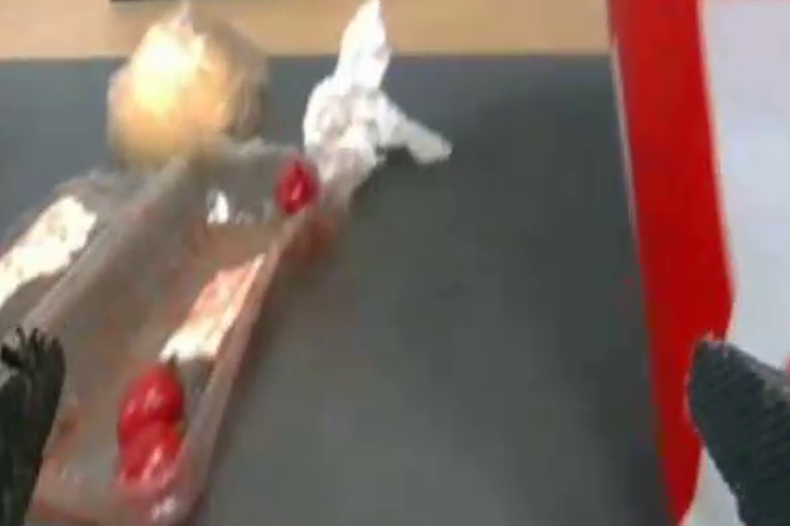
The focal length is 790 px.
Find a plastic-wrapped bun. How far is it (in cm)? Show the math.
Position in the image: (190, 87)
Edges: (107, 108), (260, 53)
Span in pixels = √((260 - 107)² + (108 - 53)²) = 163 px
Physical span ≈ 9.4 cm
Distance = focal length · physical span / span in pixels = 790 · 9.4 / 163 = 45.6 cm
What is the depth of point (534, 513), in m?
0.254
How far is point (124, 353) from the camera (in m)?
0.337
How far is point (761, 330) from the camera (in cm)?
15.8
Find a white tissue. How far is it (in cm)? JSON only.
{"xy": [356, 123], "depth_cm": 42.3}
